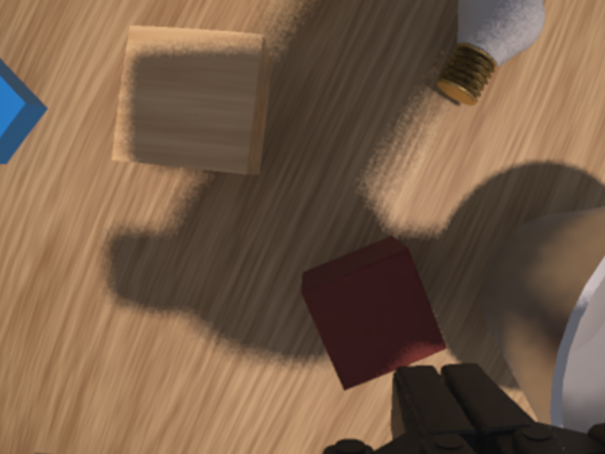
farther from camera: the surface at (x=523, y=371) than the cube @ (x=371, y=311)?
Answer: nope
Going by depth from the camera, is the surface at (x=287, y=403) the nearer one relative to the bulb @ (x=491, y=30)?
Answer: nope
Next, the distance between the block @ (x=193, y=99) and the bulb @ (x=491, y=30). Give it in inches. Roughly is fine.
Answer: 4
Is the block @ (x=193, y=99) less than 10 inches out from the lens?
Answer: yep
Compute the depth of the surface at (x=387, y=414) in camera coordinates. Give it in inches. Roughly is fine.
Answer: 8
